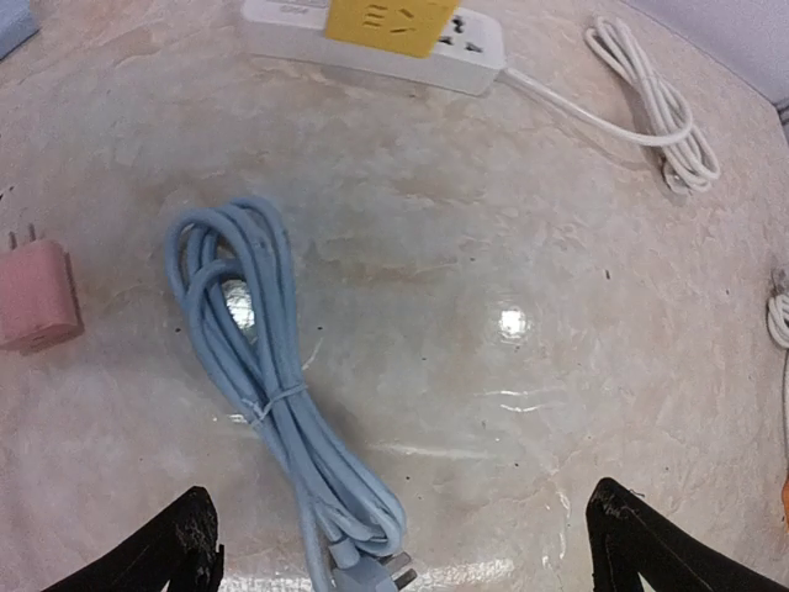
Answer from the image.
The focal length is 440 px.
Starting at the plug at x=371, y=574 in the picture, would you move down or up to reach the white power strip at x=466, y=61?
up

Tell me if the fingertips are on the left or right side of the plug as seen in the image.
right

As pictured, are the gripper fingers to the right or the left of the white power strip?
left

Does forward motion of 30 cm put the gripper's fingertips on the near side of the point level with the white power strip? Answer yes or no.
no

